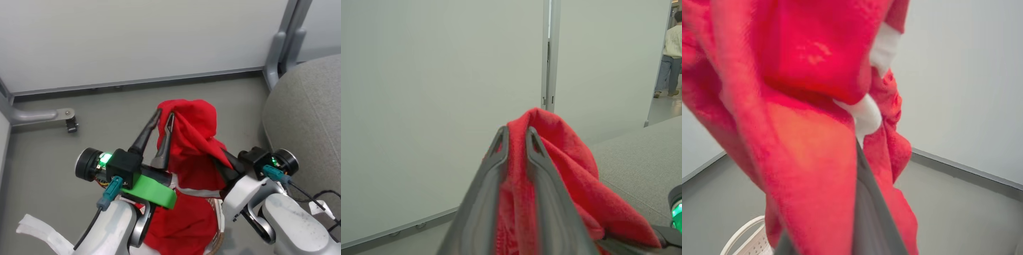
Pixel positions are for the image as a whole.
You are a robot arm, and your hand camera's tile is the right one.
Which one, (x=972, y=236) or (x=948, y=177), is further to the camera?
(x=948, y=177)

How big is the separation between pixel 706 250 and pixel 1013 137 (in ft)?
2.815

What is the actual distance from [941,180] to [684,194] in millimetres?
850

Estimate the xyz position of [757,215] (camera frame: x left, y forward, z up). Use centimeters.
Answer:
(27.4, 58.9, -25.5)

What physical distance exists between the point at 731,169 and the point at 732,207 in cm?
16.3

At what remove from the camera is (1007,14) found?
0.464 meters

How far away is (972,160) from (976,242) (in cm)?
22.8

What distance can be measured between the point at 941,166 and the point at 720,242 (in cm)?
74.9

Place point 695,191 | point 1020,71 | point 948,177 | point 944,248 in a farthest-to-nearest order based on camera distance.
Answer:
point 948,177
point 695,191
point 944,248
point 1020,71

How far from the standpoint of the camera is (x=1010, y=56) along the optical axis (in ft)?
1.652

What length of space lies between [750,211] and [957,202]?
2.057 ft

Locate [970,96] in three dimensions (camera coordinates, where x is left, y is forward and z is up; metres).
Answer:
(-0.317, 0.589, 0.084)

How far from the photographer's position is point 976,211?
2.174 ft

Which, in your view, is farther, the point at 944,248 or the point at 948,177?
the point at 948,177

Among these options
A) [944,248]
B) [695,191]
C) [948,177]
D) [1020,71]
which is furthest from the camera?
[948,177]

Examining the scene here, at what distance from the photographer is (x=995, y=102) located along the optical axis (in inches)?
22.43

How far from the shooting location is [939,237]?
0.589 metres

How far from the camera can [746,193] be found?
644mm

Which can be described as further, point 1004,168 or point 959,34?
point 1004,168

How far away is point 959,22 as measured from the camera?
508 millimetres

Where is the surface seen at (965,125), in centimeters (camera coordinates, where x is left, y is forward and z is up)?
(-32.7, 63.7, 0.6)

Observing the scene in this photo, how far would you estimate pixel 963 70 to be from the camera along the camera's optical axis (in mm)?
562

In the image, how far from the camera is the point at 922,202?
26.51 inches
